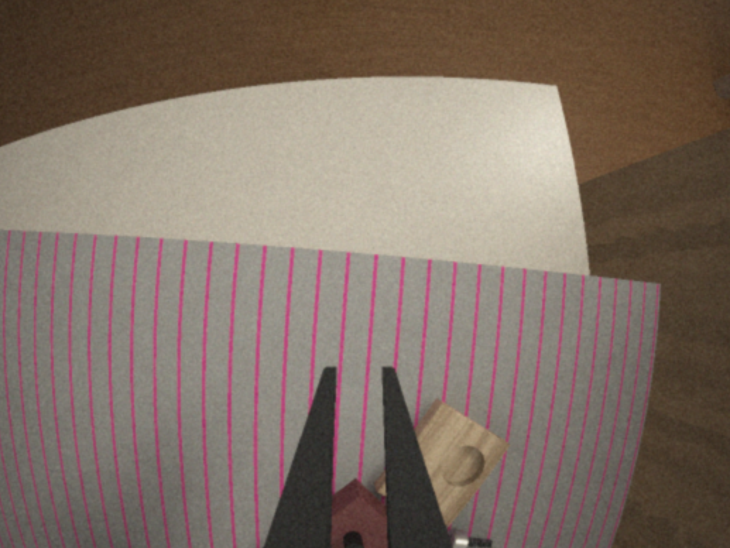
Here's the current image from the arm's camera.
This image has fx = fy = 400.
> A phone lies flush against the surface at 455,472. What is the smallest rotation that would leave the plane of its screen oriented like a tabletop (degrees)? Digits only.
0
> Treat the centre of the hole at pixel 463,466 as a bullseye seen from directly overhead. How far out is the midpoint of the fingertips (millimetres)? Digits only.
114
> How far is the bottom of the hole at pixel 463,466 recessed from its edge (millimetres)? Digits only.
7
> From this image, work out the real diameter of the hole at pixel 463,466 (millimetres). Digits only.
29
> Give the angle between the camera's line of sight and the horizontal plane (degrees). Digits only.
83
